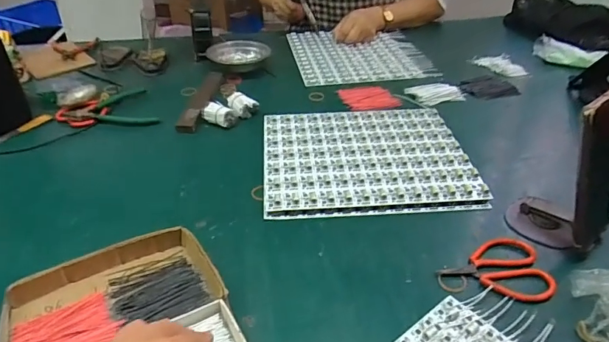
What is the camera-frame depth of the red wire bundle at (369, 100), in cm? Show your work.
Edge pixels: (342, 101), (399, 99)
True size across the view: about 10.5 cm
Size in the image = sqrt((399 - 342)^2 + (101 - 99)^2) = 57 px
Focal length: about 440 px
Depth = focal length * true size / size in the image = 440 * 10.5 / 57 = 81.1 cm
